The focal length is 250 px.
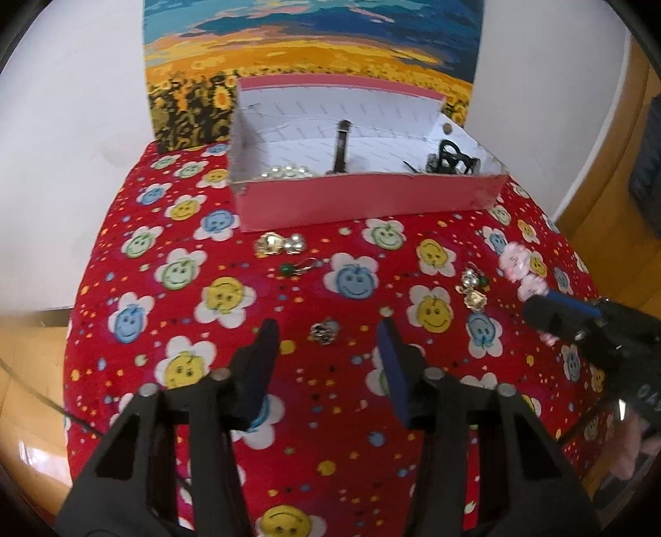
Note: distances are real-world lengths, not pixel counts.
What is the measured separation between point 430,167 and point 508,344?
0.591 ft

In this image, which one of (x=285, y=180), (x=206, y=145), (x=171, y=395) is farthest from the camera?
(x=206, y=145)

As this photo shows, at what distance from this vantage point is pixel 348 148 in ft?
0.945

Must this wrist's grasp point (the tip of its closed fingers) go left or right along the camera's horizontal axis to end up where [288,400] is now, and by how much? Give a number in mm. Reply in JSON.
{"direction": "left", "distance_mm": 20}

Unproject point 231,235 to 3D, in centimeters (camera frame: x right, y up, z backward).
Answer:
(-7.4, 2.2, -18.8)

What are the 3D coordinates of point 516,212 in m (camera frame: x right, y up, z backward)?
(0.242, 0.065, -0.253)

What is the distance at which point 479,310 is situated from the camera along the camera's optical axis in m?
0.163

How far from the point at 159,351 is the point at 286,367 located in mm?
82

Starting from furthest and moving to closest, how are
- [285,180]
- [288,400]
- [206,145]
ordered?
[206,145]
[285,180]
[288,400]

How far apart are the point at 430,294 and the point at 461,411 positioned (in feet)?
0.396

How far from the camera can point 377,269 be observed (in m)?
0.180

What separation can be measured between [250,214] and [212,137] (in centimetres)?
20.0

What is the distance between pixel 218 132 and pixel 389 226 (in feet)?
0.840

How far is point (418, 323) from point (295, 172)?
0.174m

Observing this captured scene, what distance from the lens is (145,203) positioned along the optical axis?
20.7 centimetres

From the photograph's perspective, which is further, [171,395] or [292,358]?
[292,358]

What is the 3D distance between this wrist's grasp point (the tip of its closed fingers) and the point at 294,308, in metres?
0.033

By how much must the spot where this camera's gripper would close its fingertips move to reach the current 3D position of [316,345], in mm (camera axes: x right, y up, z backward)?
(-6, -13, -12)

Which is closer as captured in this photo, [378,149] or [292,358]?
[292,358]

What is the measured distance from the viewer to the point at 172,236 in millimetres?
182

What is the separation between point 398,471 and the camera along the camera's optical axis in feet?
0.318

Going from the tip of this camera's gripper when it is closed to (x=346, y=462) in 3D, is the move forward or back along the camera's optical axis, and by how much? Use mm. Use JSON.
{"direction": "back", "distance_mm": 30}

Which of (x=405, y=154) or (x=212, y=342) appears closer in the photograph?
(x=212, y=342)

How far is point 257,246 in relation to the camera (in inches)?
7.14

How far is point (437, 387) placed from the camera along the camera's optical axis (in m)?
0.068

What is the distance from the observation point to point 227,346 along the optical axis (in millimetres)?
136

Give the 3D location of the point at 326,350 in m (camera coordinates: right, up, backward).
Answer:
(0.000, -0.051, -0.141)
